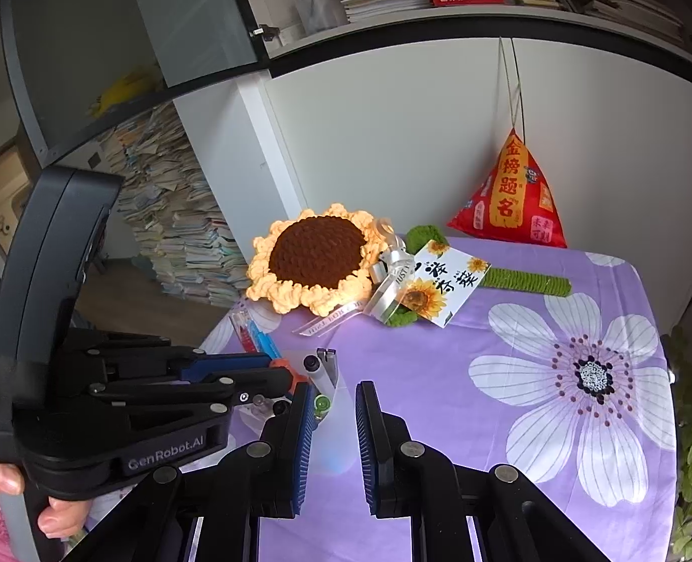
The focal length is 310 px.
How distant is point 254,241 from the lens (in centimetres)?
45.4

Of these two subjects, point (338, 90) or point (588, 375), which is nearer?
point (588, 375)

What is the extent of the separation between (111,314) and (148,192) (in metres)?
1.170

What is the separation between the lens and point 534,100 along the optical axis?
16.20 inches

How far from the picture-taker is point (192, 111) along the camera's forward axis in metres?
0.627

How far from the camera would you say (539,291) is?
318 mm

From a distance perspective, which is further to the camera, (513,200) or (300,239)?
(513,200)

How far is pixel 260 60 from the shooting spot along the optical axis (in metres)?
0.548

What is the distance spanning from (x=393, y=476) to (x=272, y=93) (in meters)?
0.745

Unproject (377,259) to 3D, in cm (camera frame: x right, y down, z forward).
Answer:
(3.9, -2.7, 38.0)

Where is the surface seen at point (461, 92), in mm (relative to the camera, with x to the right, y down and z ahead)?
(213, -351, 466)

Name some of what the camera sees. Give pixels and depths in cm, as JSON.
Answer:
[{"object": "crochet sunflower", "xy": [318, 259], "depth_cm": 37.2}]

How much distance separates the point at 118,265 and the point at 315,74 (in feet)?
9.237

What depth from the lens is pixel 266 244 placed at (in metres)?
0.451

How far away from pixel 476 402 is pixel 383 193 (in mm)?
532

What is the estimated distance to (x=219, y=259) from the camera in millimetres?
1157

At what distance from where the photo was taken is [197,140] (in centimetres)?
68.8

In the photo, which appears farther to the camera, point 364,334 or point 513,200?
point 513,200
